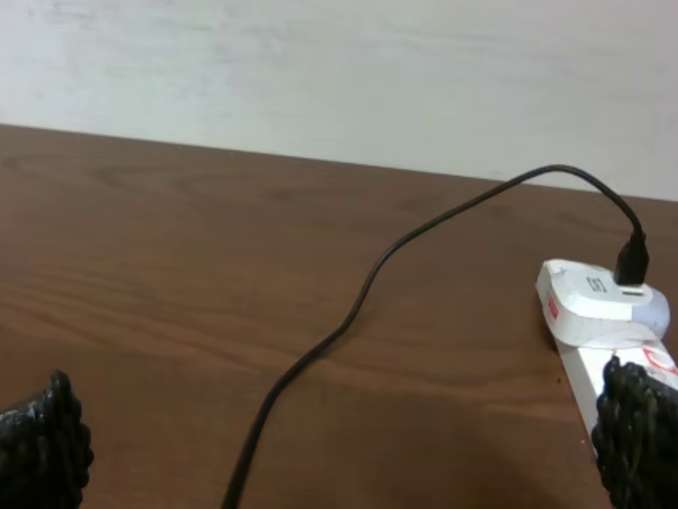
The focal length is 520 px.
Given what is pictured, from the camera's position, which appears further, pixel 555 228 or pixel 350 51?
pixel 350 51

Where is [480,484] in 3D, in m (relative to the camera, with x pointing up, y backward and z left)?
(-0.119, -0.272, -0.073)

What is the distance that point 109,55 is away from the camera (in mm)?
588

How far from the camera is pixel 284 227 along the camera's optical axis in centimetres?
47.7

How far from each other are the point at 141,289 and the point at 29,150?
32.6 centimetres

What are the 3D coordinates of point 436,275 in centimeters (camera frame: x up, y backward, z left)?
(-1.7, -42.9, -8.0)

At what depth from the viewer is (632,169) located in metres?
0.582

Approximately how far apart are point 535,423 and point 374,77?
15.73 inches

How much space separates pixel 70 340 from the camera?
0.338 meters

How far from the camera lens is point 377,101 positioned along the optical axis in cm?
57.9

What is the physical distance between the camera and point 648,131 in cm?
55.9

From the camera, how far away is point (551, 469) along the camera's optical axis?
0.282m

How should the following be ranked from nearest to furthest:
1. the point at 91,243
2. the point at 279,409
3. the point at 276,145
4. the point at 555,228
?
the point at 279,409 → the point at 91,243 → the point at 555,228 → the point at 276,145

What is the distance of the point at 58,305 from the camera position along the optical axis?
36.6cm

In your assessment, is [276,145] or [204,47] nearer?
[204,47]

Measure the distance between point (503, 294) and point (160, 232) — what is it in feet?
0.975

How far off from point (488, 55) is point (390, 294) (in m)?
0.301

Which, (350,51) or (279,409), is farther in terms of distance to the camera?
(350,51)

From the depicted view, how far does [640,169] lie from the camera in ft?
1.907

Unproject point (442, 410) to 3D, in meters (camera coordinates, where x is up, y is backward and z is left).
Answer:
(-0.092, -0.310, -0.061)

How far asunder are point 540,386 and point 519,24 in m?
0.375

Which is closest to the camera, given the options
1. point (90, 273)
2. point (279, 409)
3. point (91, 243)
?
point (279, 409)

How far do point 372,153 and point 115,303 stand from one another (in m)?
0.349
